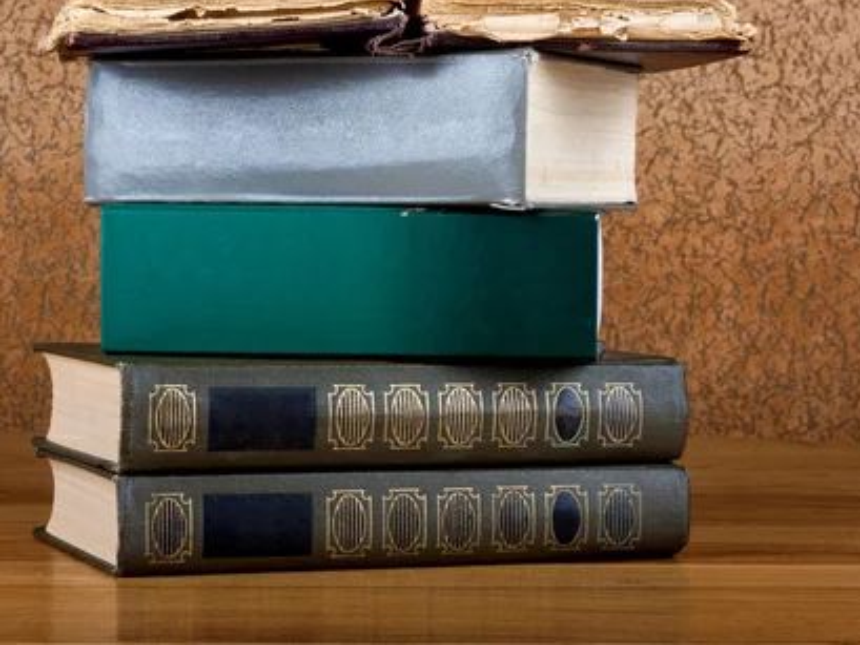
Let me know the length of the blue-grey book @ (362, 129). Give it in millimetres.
203 mm

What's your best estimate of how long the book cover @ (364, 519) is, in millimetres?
234 mm

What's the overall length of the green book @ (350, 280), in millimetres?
183 mm

